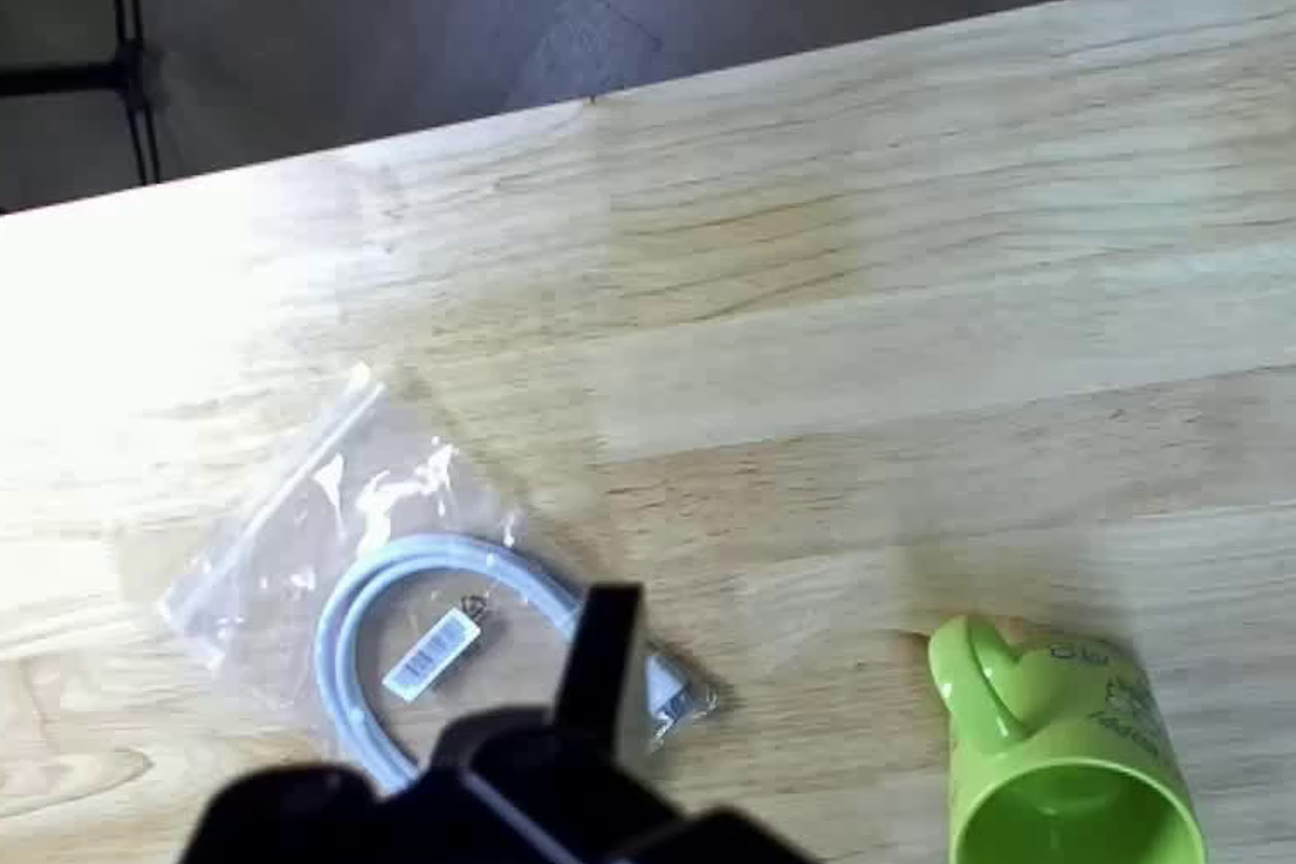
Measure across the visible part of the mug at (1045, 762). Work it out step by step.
Real size ≈ 7.8 cm
Endpoints: (947, 772), (1173, 750)
Size in pixels = √((1173 - 947)² + (772 - 750)²) = 227 px
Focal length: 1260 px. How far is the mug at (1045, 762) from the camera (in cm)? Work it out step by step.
Distance from the camera = focal length · real size / size in pixels = 1260 · 7.8 / 227 = 43.3 cm
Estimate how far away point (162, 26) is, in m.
1.386
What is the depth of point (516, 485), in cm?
51.4
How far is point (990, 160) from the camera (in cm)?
44.8
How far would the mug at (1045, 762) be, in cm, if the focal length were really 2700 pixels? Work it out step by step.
Distance from the camera = focal length · real size / size in pixels = 2700 · 7.8 / 227 = 92.8 cm
